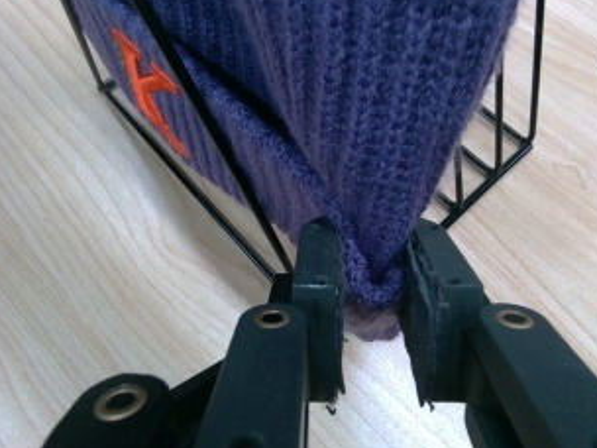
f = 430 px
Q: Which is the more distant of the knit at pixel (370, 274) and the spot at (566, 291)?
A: spot at (566, 291)
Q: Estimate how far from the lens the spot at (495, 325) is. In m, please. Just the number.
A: 0.062
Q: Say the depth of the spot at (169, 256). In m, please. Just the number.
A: 0.209
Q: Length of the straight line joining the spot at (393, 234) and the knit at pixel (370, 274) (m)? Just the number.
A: 0.010
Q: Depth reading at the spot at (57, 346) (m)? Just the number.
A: 0.194
